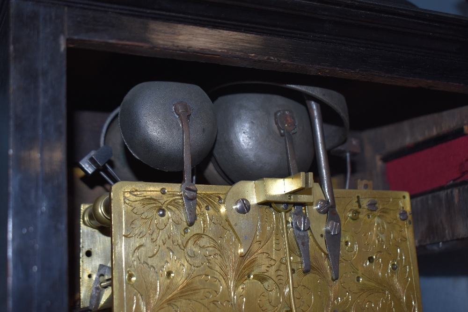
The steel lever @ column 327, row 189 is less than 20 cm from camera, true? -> no
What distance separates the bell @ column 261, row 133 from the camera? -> 39.3 cm
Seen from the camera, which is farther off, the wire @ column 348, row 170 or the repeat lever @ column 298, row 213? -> the wire
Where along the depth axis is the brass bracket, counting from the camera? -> 36.9 cm
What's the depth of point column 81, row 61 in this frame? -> 42.4 cm
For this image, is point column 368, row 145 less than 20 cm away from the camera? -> no
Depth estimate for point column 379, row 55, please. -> 37.7 cm
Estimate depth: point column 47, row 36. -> 31.9 cm
